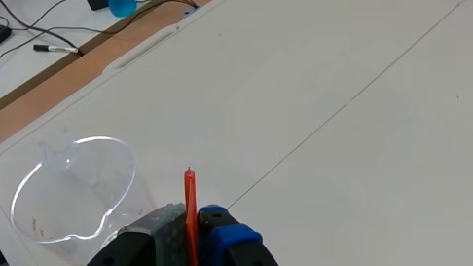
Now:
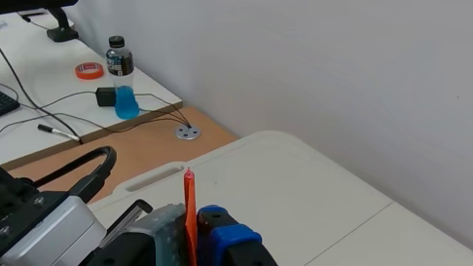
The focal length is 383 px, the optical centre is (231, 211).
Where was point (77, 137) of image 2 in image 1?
[75, 49]
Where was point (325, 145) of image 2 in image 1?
out of view
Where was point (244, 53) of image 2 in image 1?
out of view
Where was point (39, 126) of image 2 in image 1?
[35, 47]
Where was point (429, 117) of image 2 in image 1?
out of view
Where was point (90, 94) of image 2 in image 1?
out of view
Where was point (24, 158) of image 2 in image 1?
[26, 84]
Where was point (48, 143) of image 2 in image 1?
[47, 63]
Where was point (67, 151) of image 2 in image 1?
[68, 67]
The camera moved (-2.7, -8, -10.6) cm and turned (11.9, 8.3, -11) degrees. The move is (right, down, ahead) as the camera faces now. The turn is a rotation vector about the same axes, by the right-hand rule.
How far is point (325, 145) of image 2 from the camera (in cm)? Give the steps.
Match in image 1: out of view, so can't triangulate
Depth: about 82.9 cm
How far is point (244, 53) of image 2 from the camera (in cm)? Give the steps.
Match in image 1: out of view, so can't triangulate
Depth: about 89.4 cm
